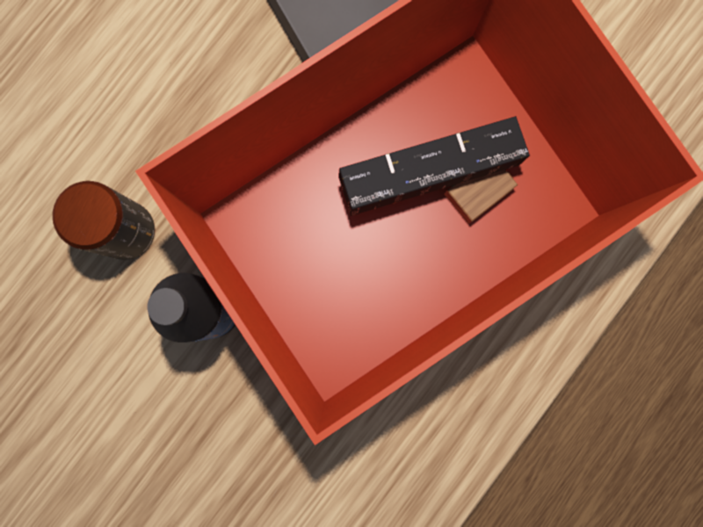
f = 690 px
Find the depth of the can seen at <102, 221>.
approx. 64.9 cm
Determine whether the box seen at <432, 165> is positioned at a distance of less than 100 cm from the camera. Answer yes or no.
yes
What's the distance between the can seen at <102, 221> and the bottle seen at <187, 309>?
approx. 13.8 cm
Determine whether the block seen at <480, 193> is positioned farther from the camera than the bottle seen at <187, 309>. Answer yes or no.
yes
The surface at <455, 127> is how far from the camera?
approx. 78.1 cm
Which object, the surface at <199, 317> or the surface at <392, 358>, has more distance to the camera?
the surface at <392, 358>
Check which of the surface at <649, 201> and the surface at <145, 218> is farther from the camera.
the surface at <145, 218>
